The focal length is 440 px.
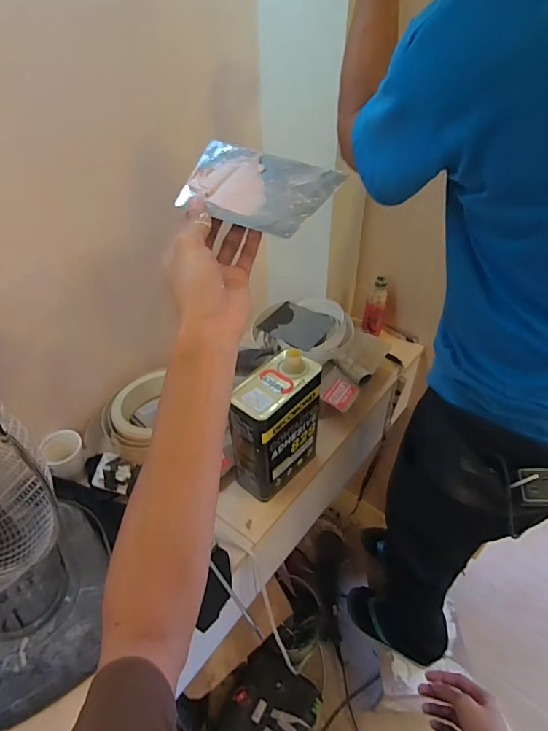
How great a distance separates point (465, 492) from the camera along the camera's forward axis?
0.67m

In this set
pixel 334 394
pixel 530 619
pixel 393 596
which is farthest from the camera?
pixel 530 619

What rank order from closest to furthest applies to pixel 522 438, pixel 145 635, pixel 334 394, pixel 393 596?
pixel 145 635, pixel 522 438, pixel 334 394, pixel 393 596

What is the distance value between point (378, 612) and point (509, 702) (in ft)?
1.57

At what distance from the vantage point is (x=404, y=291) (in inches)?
45.73

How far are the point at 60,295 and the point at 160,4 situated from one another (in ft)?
1.65

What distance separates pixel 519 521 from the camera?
0.62m

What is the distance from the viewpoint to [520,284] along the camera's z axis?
494mm

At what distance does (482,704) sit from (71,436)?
0.78 meters

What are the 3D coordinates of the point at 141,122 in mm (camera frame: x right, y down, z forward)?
(-234, -427, 793)

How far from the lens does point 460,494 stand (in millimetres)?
681

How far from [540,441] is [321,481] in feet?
1.75

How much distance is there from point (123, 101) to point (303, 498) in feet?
2.80

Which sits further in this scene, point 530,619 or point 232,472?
point 530,619

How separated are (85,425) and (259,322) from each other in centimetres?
42.6

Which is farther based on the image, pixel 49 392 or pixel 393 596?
pixel 393 596

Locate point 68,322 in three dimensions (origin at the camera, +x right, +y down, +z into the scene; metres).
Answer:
(-0.380, -0.079, 0.819)

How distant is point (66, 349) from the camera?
2.715ft

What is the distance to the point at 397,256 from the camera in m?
1.12

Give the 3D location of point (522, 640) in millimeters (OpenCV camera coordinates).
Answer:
(770, 855, 1344)

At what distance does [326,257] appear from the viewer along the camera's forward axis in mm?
1055

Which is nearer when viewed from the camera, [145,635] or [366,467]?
[145,635]

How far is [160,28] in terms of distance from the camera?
0.74 metres
